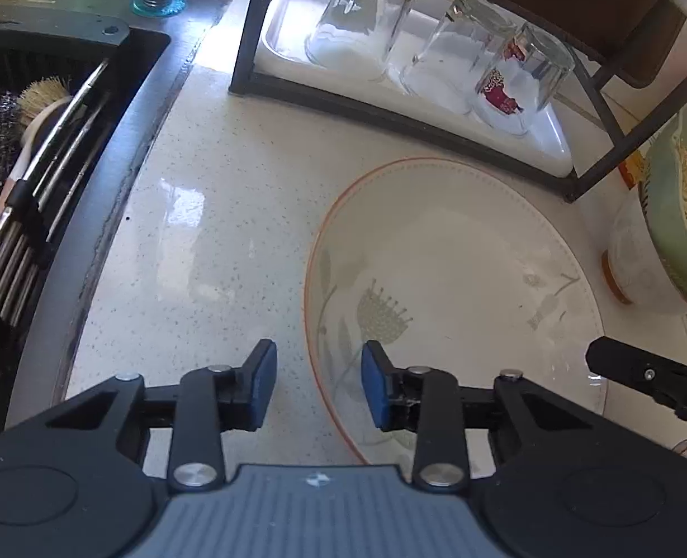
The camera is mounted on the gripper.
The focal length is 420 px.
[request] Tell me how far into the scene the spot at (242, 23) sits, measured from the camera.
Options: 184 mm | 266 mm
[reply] 266 mm
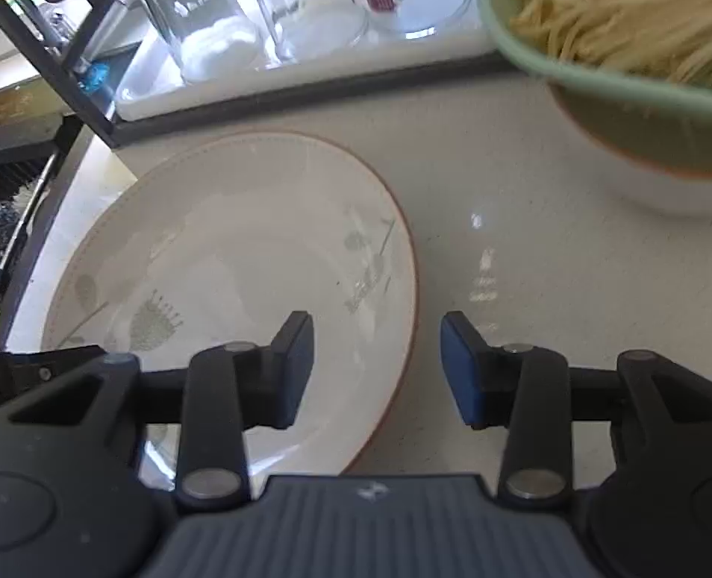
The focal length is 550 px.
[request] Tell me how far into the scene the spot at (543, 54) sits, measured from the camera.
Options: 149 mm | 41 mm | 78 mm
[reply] 149 mm
